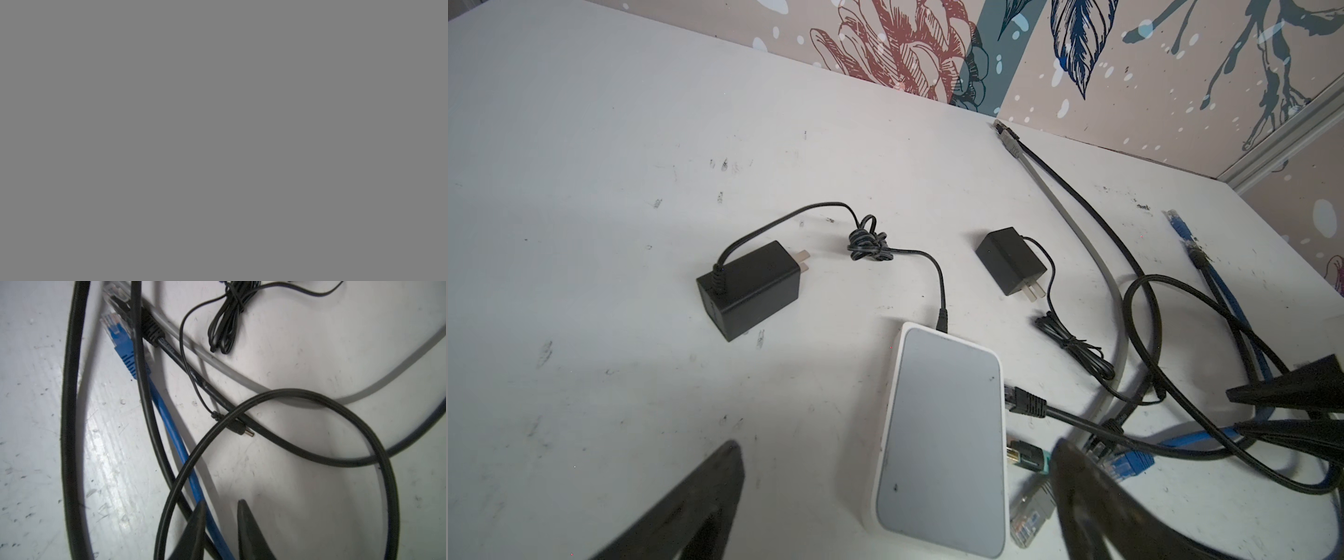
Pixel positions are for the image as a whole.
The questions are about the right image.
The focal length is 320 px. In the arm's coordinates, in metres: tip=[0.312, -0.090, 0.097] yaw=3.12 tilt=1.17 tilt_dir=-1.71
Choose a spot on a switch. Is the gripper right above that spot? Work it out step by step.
Switch: pixel (948, 437)
Where the gripper would land: (841, 494)
Offset right in the picture ≈ 0.052 m
Offset up in the picture ≈ 0.023 m
Picture right, in the arm's axes = (cos(yaw), sin(yaw)) = (cos(3.12), sin(3.12)) = (-1.000, 0.022)
Picture up, in the arm's axes = (-sin(yaw), cos(yaw)) = (-0.022, -1.000)
Move = offset right × picture right + offset up × picture up = 0.052 × (-1.000, 0.022) + 0.023 × (-0.022, -1.000) = (-0.053, -0.022) m
Goal = tip + move = (0.312, -0.090) + (-0.053, -0.022) = (0.259, -0.112) m
Length of the move = √((-0.053)² + (-0.022)²) = 0.057 m
Lined up (within 0.02 m)? 0.057 ≥ 0.02, so no
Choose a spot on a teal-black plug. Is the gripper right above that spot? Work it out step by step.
Teal-black plug: pixel (1028, 456)
Where the gripper would land: (841, 494)
Offset right in the picture ≈ 0.107 m
Offset up in the picture ≈ 0.019 m
Picture right, in the arm's axes = (cos(yaw), sin(yaw)) = (cos(3.12), sin(3.12)) = (-1.000, 0.022)
Picture up, in the arm's axes = (-sin(yaw), cos(yaw)) = (-0.022, -1.000)
Move = offset right × picture right + offset up × picture up = 0.107 × (-1.000, 0.022) + 0.019 × (-0.022, -1.000) = (-0.107, -0.017) m
Goal = tip + move = (0.312, -0.090) + (-0.107, -0.017) = (0.205, -0.107) m
Length of the move = √((-0.107)² + (-0.017)²) = 0.108 m
Lined up (within 0.02 m)? 0.108 ≥ 0.02, so no
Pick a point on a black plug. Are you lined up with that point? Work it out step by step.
Black plug: pixel (1025, 402)
Where the gripper would land: (841, 494)
Offset right in the picture ≈ 0.112 m
Offset up in the picture ≈ 0.048 m
Picture right, in the arm's axes = (cos(yaw), sin(yaw)) = (cos(3.12), sin(3.12)) = (-1.000, 0.022)
Picture up, in the arm's axes = (-sin(yaw), cos(yaw)) = (-0.022, -1.000)
Move = offset right × picture right + offset up × picture up = 0.112 × (-1.000, 0.022) + 0.048 × (-0.022, -1.000) = (-0.113, -0.046) m
Goal = tip + move = (0.312, -0.090) + (-0.113, -0.046) = (0.199, -0.136) m
Length of the move = √((-0.113)² + (-0.046)²) = 0.122 m
Lined up (within 0.02 m)? 0.122 ≥ 0.02, so no
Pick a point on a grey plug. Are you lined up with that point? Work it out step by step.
Grey plug: pixel (1033, 514)
Where the gripper would land: (841, 494)
Offset right in the picture ≈ 0.108 m
Offset up in the picture ≈ -0.007 m
Picture right, in the arm's axes = (cos(yaw), sin(yaw)) = (cos(3.12), sin(3.12)) = (-1.000, 0.022)
Picture up, in the arm's axes = (-sin(yaw), cos(yaw)) = (-0.022, -1.000)
Move = offset right × picture right + offset up × picture up = 0.108 × (-1.000, 0.022) + (-0.007) × (-0.022, -1.000) = (-0.108, 0.009) m
Goal = tip + move = (0.312, -0.090) + (-0.108, 0.009) = (0.204, -0.081) m
Length of the move = √((-0.108)² + 0.009²) = 0.108 m
Lined up (within 0.02 m)? 0.108 ≥ 0.02, so no
